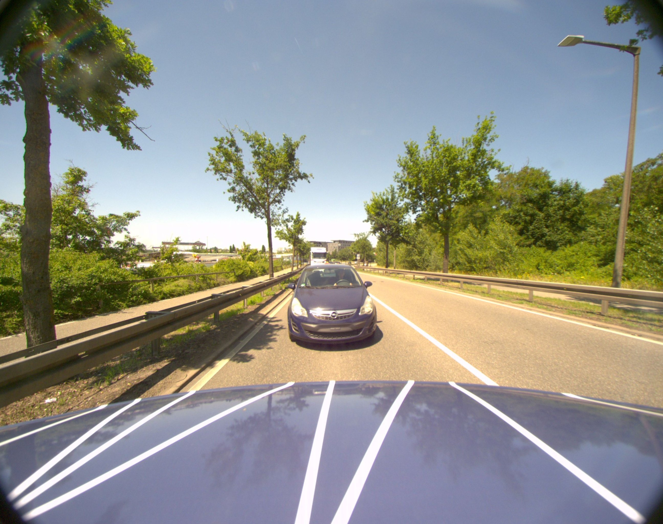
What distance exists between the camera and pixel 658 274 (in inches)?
386

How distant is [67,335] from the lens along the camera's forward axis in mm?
5106

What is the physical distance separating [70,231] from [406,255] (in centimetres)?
3227

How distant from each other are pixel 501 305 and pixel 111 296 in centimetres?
1266

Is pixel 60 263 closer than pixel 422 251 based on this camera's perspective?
Yes

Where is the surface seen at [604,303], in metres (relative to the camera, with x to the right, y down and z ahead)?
(6.19, 0.88, 5.30)

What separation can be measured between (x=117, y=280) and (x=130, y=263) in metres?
2.62

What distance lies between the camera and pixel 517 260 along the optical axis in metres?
18.4

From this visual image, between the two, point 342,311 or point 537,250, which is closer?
point 342,311

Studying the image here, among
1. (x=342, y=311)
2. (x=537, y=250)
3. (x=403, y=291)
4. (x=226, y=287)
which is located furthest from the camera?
(x=537, y=250)

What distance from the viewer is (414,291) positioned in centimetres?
1210

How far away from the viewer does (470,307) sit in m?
7.89

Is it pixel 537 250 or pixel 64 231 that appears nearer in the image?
pixel 64 231

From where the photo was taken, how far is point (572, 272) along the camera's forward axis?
1677cm

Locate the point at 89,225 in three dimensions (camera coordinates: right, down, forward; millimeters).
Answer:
(-8974, -1455, 8578)

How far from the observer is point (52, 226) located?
28.0 feet

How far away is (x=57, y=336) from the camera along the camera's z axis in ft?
16.5

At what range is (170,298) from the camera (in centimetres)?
940

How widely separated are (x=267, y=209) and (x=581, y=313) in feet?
46.3

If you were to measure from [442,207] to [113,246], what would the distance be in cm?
1616

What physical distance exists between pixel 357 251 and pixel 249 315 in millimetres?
43733

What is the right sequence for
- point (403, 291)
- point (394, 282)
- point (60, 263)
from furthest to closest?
point (394, 282), point (403, 291), point (60, 263)

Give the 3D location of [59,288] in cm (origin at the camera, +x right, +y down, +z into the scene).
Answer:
(-669, 60, 570)
